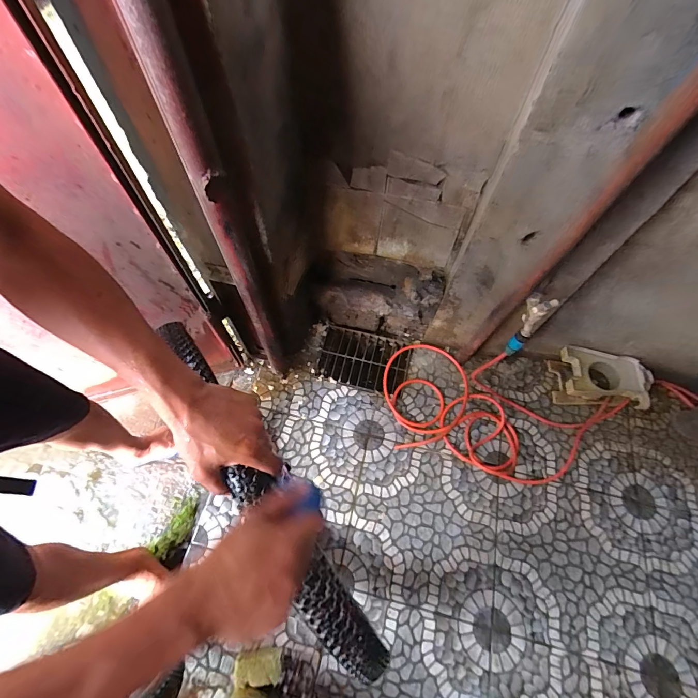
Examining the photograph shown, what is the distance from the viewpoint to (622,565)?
0.953 m

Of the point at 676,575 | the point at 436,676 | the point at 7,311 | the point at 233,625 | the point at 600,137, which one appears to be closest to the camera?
the point at 233,625

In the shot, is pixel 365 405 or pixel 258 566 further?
pixel 365 405

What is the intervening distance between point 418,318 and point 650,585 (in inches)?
36.47

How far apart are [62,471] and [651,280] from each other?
64.22 inches

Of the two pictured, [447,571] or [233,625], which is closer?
[233,625]

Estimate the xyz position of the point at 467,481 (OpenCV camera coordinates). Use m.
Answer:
(0.345, 0.384, 1.042)

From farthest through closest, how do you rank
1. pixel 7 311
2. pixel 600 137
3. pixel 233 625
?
1. pixel 7 311
2. pixel 600 137
3. pixel 233 625

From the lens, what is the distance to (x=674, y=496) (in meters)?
1.032

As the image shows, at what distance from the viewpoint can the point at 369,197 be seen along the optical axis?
2.777ft

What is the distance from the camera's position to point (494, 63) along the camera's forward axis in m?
0.572

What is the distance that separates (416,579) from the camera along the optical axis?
93.3 centimetres

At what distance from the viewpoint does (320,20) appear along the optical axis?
2.003 ft

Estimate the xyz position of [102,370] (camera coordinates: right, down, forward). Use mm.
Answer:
(-657, 59, 957)

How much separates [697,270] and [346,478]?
0.986m

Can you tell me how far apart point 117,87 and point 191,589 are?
623 millimetres

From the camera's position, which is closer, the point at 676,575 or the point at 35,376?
the point at 35,376

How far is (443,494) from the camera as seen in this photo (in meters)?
1.025

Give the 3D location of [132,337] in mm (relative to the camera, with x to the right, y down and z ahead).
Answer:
(-216, -12, 357)

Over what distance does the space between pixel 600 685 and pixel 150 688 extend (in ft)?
3.210

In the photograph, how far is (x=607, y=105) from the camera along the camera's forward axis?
52.1 cm

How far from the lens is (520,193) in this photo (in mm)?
673

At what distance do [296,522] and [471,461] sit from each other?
84.4 cm
